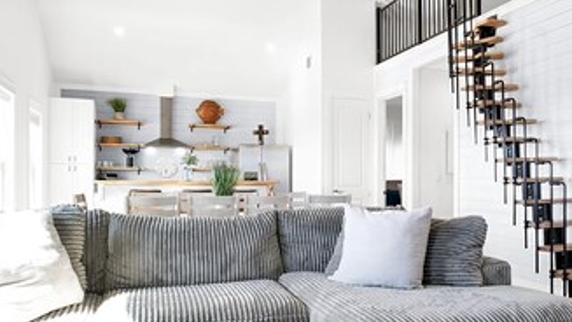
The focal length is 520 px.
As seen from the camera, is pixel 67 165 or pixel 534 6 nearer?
pixel 534 6

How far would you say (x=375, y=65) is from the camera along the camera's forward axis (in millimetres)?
7317

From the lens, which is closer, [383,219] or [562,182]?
[383,219]

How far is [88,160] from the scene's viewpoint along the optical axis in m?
8.39

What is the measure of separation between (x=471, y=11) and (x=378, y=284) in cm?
363

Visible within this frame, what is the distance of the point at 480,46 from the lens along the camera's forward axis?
16.3 feet

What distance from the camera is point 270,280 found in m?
2.97

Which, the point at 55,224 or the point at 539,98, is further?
the point at 539,98

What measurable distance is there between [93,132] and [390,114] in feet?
16.6

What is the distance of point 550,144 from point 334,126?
127 inches

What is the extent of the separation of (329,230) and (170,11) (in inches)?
207

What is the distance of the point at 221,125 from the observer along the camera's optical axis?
947cm

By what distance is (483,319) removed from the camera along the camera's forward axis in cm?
212

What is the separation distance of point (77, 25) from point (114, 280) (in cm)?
583

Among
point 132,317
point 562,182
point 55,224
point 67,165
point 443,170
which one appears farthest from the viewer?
point 67,165

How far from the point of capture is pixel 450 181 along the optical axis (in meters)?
6.71

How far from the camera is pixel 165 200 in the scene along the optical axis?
4.90 m

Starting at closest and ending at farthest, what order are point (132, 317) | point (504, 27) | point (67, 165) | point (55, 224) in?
1. point (132, 317)
2. point (55, 224)
3. point (504, 27)
4. point (67, 165)

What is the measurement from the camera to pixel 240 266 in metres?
3.02

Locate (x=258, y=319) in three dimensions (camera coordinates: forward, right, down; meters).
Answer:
(2.41, -0.12, 0.73)

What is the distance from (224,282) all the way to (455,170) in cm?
358

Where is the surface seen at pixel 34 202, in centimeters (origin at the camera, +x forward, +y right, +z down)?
(714, -320, 53)

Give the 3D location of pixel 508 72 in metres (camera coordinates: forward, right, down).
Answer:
(4.85, 2.20, -0.87)
